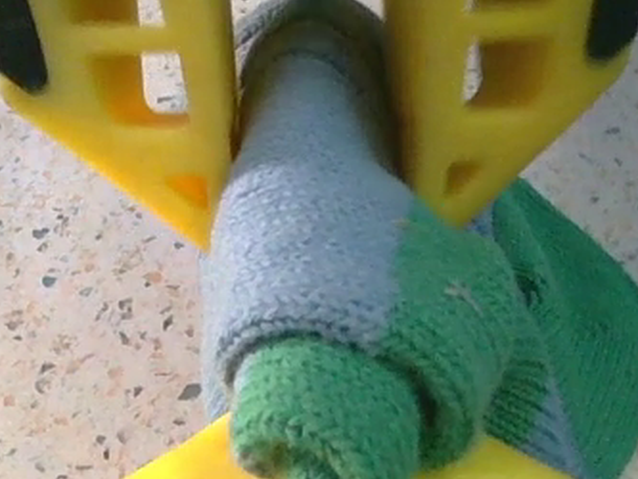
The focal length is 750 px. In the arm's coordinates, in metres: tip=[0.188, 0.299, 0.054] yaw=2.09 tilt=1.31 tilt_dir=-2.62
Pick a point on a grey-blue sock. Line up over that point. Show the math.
Grey-blue sock: at (296, 257)
Spot straight below the gripper: (347, 447)
Gap right in the image ≈ -0.006 m
Gap up in the image ≈ 0.002 m
Image right, in the arm's axes = (cos(yaw), sin(yaw)) = (cos(2.09), sin(2.09)) = (-0.496, 0.868)
Image up, in the arm's axes = (-sin(yaw), cos(yaw)) = (-0.868, -0.496)
Move = gap right * image right + gap up * image up = -0.006 * (-0.496, 0.868) + 0.002 * (-0.868, -0.496) = (0.001, -0.006) m
New position = tip + move = (0.188, 0.299) + (0.001, -0.006) = (0.189, 0.293) m
Distance to move = sqrt(0.001^2 + (-0.006)^2) = 0.006 m
Already lined up (within 0.02 m)? 0.006 < 0.02, so yes
